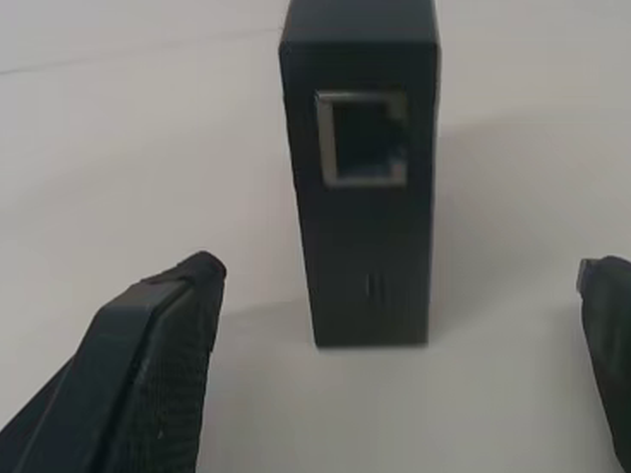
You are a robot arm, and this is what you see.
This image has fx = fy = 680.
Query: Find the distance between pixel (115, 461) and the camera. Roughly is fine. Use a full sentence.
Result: Relative to the camera, pixel (115, 461) sits at a depth of 62 mm.
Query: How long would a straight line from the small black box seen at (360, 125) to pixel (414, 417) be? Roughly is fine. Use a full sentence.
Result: The distance from the small black box seen at (360, 125) to pixel (414, 417) is 47 mm.
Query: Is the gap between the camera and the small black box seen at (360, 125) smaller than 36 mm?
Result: no
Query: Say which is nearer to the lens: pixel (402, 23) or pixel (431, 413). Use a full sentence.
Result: Of pixel (402, 23) and pixel (431, 413), nearest the camera position is pixel (402, 23).
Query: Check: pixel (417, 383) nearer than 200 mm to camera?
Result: yes
